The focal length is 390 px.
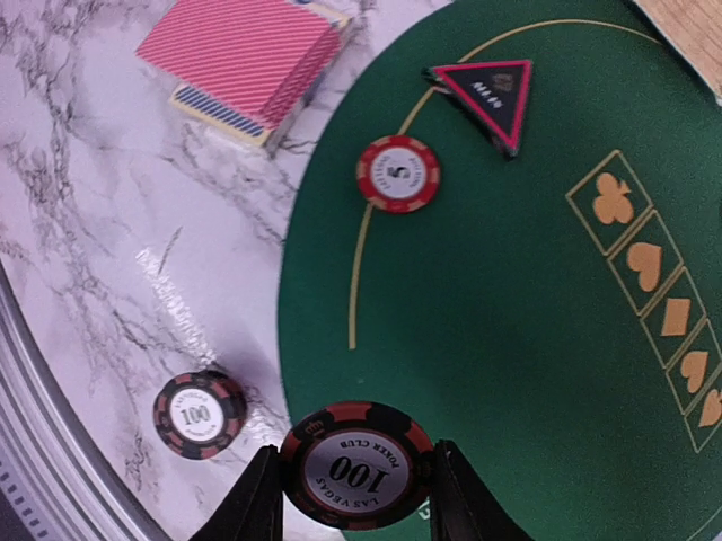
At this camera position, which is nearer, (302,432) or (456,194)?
(302,432)

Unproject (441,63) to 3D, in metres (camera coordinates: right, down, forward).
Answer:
(0.051, -0.117, 0.198)

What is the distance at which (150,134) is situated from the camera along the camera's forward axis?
0.20 metres

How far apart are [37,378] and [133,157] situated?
16.1 centimetres

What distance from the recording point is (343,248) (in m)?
0.19

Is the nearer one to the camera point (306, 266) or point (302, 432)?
point (302, 432)

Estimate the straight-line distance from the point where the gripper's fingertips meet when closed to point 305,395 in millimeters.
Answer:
100

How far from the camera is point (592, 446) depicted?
187 mm

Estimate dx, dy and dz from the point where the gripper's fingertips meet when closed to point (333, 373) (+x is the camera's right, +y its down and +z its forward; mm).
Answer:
(-10, 1, 97)

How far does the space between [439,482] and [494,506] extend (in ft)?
0.07

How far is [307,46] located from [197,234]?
0.11m

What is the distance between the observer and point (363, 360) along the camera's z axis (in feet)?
0.62

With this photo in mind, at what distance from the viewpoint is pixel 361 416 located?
87 millimetres

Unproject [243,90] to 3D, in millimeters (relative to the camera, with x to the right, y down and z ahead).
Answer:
(-50, -82, 163)

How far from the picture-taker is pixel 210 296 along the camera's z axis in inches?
7.66

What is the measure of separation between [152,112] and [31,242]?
0.397 ft

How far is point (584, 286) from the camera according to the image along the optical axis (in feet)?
0.63

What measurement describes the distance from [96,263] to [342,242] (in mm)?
146

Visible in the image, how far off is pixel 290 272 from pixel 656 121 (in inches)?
10.24

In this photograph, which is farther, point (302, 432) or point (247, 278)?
point (247, 278)

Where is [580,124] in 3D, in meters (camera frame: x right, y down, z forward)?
(0.138, -0.087, 0.196)

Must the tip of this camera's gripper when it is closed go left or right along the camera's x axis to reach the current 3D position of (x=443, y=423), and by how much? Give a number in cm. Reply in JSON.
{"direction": "right", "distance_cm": 4.7}

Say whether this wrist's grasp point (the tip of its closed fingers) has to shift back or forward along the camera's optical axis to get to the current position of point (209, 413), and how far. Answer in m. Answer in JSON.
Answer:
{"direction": "forward", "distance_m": 0.064}

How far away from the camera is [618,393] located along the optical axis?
189mm

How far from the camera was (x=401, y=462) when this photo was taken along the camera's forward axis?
8.6cm
